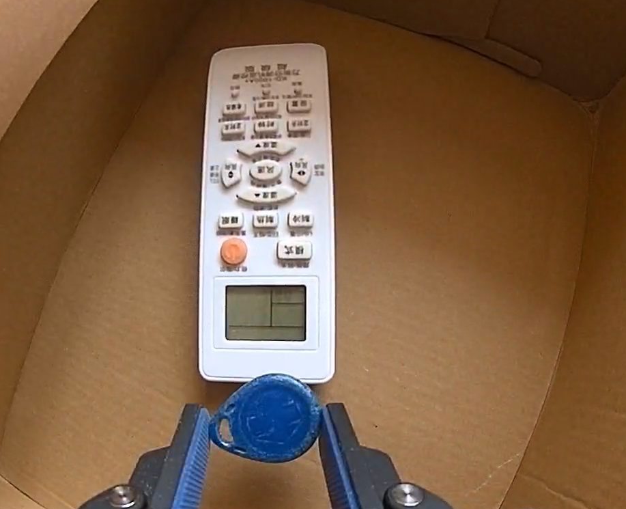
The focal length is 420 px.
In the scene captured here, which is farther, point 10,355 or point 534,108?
point 534,108

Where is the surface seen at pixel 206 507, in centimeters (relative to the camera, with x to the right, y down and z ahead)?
(-4.0, 9.7, 13.7)

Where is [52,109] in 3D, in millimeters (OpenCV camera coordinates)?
(-87, -53, 118)

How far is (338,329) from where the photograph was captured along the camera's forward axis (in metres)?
0.153

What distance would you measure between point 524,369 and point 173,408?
0.457 ft

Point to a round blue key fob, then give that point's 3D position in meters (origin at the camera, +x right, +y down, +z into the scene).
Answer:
(269, 429), at (-0.012, 0.050, 0.113)

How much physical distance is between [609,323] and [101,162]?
0.212m

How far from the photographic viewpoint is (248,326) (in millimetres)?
139

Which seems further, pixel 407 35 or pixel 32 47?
pixel 407 35

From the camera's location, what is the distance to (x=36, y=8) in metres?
0.089

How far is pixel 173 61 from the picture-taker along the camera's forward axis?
0.593ft

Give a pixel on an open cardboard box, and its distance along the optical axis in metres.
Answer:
(614,244), 0.134 metres

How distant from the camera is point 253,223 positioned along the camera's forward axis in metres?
0.142

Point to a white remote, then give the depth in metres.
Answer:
[266, 203], 0.143 metres

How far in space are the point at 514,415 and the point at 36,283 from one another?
201mm

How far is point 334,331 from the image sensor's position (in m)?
0.153

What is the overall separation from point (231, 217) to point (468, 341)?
99mm

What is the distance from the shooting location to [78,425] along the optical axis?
14.5 centimetres

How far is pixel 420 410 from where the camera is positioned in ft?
0.477

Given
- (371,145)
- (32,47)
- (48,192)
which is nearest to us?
(32,47)
